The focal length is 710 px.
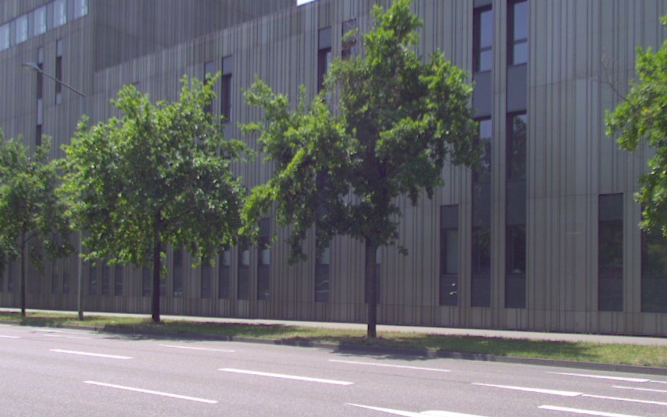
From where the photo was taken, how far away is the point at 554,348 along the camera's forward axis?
18466 millimetres

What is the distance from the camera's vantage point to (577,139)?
78.0 feet

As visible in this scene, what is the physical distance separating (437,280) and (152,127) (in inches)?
466

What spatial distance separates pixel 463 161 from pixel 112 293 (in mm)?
24622

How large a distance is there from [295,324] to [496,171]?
413 inches

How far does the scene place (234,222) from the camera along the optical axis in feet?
84.4

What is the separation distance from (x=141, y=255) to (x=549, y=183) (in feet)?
54.6

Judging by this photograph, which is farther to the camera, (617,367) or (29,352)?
(29,352)

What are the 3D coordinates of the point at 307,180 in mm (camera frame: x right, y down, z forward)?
(-751, -766, 20389)

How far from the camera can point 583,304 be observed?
2313 centimetres

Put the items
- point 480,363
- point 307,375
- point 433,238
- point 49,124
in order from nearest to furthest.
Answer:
point 307,375 → point 480,363 → point 433,238 → point 49,124

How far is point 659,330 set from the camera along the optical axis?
853 inches

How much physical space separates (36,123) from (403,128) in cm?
3485

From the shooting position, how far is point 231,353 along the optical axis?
670 inches

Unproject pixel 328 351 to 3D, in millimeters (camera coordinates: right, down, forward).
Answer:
(-126, 3708, 18745)

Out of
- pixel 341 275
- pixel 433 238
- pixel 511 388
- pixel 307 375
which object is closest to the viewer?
pixel 511 388

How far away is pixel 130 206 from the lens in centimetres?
2454

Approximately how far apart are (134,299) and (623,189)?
25.8 m

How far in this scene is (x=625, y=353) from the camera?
17.1 metres

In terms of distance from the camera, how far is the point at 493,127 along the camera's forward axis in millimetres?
25682

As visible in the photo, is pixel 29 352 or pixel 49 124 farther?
pixel 49 124

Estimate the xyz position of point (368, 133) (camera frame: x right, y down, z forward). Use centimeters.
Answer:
(92, -194, 1957)

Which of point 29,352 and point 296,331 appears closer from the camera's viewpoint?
point 29,352
